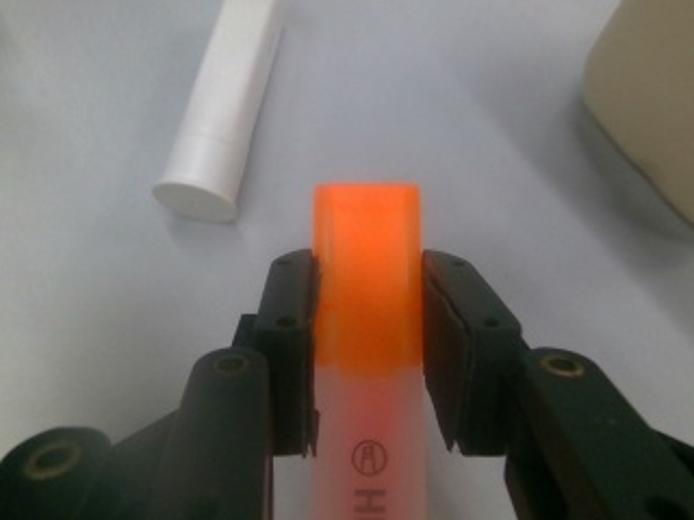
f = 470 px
i need the depth for the orange highlighter at <365, 261>
I need it in millimetres.
=> 83
What depth would a depth sensor at the camera report for the spot at pixel <107, 280>? I need it in millimetres.
=> 153
I need to know if the spot at pixel <692, 94> is closer than 80 mm to the camera. Return a boolean.
=> False
From the camera, how far is the spot at pixel <571, 178>? I need it in millimetres.
=> 164
The spot at pixel <486, 83> and the spot at pixel <530, 297>: which of them is farther from the lens?
=> spot at pixel <486, 83>
How big is the depth gap between the spot at pixel <554, 274> and the spot at pixel <489, 293>? I need it in millimetres.
=> 74
